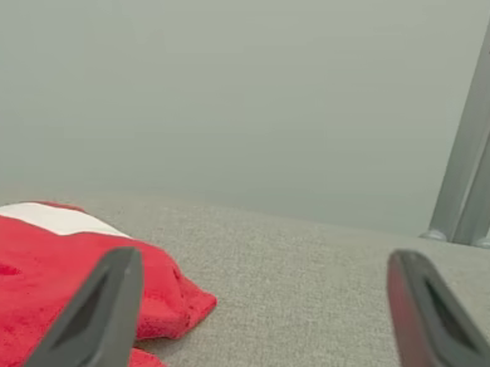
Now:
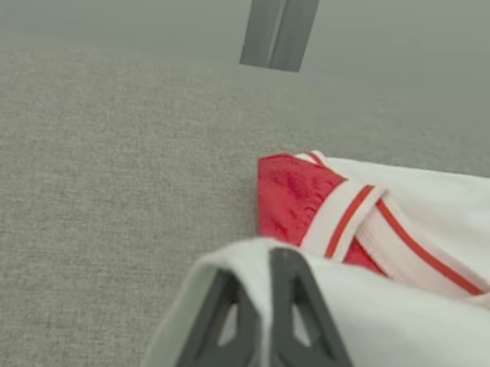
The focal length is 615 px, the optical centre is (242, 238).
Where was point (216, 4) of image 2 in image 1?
[411, 175]
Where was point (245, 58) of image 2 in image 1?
[435, 222]
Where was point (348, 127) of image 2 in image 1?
out of view
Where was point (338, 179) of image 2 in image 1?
out of view
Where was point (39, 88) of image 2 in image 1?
[300, 272]
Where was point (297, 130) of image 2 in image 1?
out of view
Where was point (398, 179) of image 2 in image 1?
out of view
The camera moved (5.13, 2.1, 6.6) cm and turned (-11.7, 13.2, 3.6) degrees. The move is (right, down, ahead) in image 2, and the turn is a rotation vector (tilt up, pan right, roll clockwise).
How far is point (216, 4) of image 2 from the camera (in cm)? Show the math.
In image 1: (411, 175)
Lens distortion: small
Corrected for the turn = (411, 175) rotated by (11.7, -13.2, -3.6) degrees = (261, 41)
Disparity in x = 261 - 216 = 45 px
Pixels from centre = 261 - 242 = 19 px
Depth = (focal length · move right - pixels from centre · move ahead) / disparity = (615 · 5.13 - 19 · 6.6) / 45 = (3154.95 - 125.4) / 45 = 3029.55 / 45 = 67.3 cm
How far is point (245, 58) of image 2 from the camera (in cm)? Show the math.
In image 1: (435, 222)
Lens distortion: small
Corrected for the turn = (435, 222) rotated by (11.7, -13.2, -3.6) degrees = (285, 89)
Disparity in x = 285 - 245 = 40 px
Pixels from centre = 285 - 242 = 43 px
Depth = (focal length · move right - pixels from centre · move ahead) / disparity = (615 · 5.13 - 43 · 6.6) / 40 = (3154.95 - 283.8) / 40 = 2871.15 / 40 = 71.8 cm
